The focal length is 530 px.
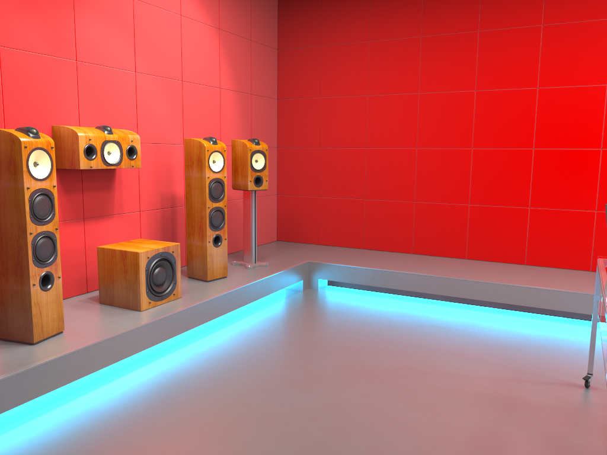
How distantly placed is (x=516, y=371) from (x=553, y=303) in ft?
3.46

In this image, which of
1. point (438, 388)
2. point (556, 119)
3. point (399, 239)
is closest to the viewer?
point (438, 388)

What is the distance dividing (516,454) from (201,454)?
126 cm

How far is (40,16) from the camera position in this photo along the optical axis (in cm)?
307

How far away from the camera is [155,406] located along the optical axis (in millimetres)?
2480

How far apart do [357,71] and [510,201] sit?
6.15 ft

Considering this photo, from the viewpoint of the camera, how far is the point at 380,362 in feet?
9.92

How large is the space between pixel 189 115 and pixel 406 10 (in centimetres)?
220

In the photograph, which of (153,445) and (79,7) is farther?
(79,7)

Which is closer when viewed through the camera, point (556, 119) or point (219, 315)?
point (219, 315)

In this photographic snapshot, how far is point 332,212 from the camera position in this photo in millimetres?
5361

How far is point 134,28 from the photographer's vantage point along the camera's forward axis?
3700 millimetres

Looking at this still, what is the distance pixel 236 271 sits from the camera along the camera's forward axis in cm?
420

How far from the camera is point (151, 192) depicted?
13.0 feet

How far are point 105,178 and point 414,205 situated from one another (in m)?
2.77

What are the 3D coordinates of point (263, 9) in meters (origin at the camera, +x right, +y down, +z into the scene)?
(-0.39, -2.14, 5.14)

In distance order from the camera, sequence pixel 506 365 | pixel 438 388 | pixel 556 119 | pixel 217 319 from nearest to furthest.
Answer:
pixel 438 388, pixel 506 365, pixel 217 319, pixel 556 119

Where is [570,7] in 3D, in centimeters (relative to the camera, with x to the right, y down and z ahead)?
(212, -175, 418)

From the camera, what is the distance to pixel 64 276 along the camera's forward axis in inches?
132

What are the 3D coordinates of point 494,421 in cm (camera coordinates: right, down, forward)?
(86, 88, 237)

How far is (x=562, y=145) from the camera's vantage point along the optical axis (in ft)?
14.2

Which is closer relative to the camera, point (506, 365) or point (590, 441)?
point (590, 441)

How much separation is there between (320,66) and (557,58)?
2.14 m
